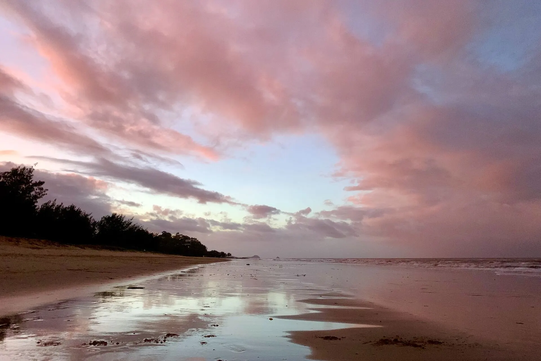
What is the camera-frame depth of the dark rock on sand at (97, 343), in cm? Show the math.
Edges: (88, 343), (107, 343)
Physical size parallel to the image plane: about 29.2 cm
Size in pixels = 107 - 88 = 19 px
Focal length: about 320 px
Depth = focal length * physical size / size in pixels = 320 * 29.2 / 19 = 491.8 cm
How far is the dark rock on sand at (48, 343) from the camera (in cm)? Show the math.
Edges: (36, 343), (60, 343)
Physical size parallel to the image plane: about 35.0 cm
Size in pixels = 60 - 36 = 24 px
Depth = focal length * physical size / size in pixels = 320 * 35.0 / 24 = 466.7 cm
